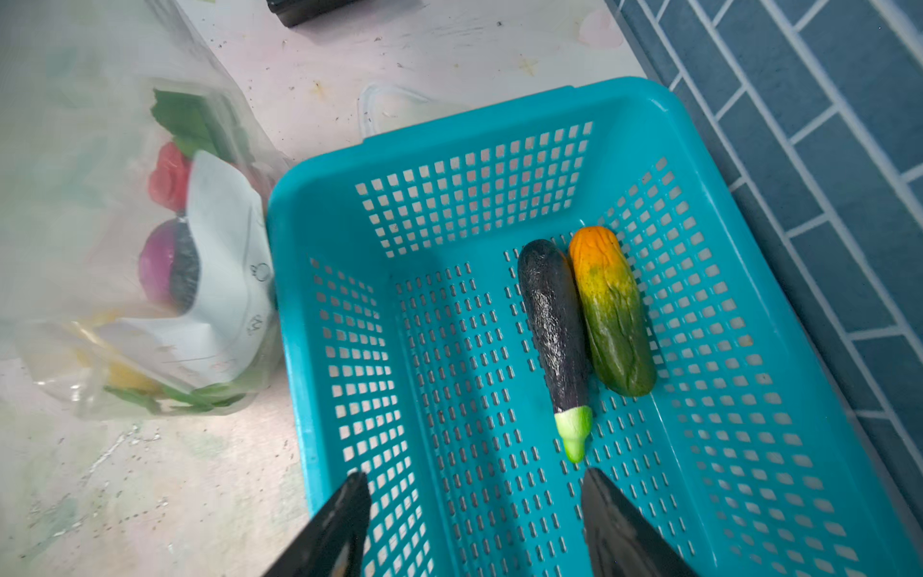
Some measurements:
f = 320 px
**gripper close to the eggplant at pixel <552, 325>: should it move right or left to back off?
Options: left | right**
left

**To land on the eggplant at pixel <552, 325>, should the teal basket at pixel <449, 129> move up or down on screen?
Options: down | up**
down

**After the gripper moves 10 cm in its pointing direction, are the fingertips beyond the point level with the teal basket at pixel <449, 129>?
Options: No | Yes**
No

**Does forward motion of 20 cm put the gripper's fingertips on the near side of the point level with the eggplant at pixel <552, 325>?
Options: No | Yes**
No

